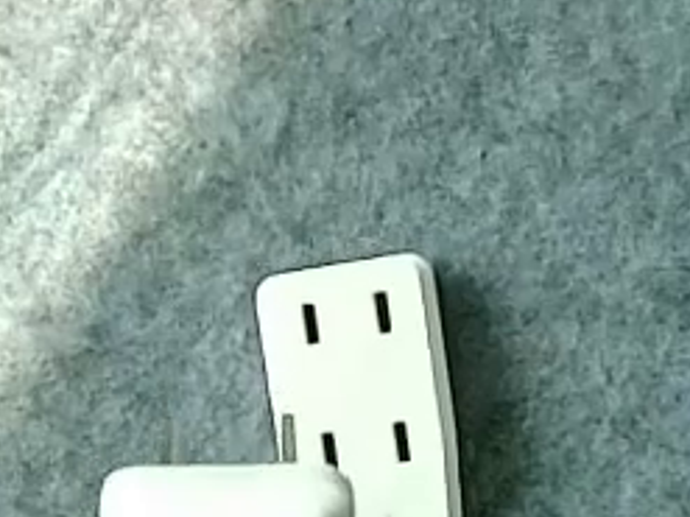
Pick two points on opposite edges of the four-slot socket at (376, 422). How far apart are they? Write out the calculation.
Actual size ≈ 2.9 cm
Endpoints: (278, 437), (453, 412)
Size in the image = sqrt((453 - 278)^2 + (437 - 412)^2) = 177 px
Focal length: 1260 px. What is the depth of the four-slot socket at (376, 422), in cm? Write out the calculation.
Distance = focal length * actual size / size in the image = 1260 * 2.9 / 177 = 20.6 cm
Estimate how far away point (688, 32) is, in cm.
21.5
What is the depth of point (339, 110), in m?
0.225
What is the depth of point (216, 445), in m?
0.234
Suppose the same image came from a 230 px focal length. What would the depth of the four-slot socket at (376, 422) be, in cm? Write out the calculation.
Distance = focal length * actual size / size in the image = 230 * 2.9 / 177 = 3.8 cm
